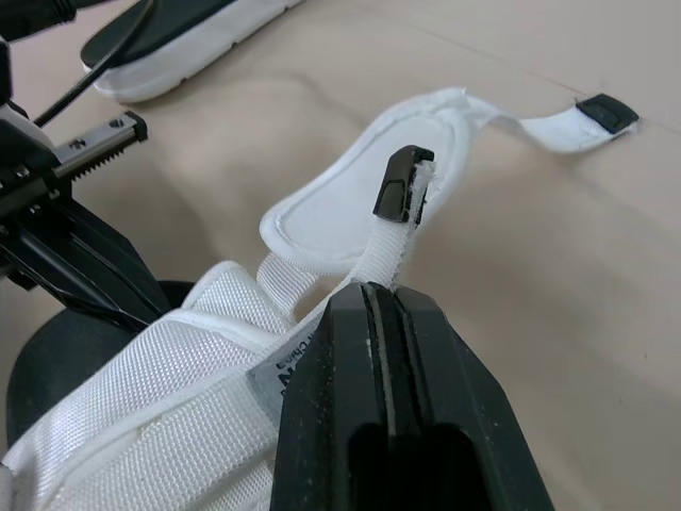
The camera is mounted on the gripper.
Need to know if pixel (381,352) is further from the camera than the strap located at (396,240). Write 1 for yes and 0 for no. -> 0
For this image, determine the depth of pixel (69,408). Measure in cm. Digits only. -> 11.7
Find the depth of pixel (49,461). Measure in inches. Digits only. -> 4.2
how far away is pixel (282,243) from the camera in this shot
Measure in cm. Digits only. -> 13.0
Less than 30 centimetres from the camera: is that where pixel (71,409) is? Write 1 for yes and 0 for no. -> 1
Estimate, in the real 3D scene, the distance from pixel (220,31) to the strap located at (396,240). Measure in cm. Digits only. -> 23.5
